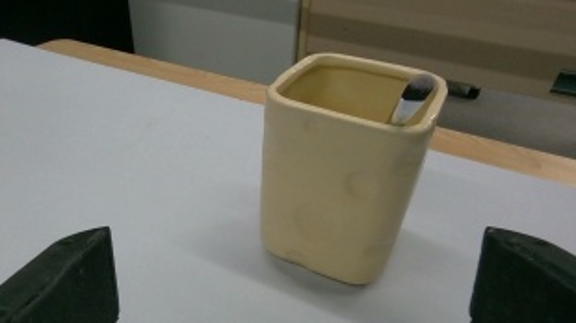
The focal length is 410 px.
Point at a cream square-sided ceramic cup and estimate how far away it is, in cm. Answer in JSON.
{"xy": [344, 158], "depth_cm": 18.7}
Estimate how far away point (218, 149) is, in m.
0.363
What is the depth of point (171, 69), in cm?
56.4
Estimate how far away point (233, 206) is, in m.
0.301
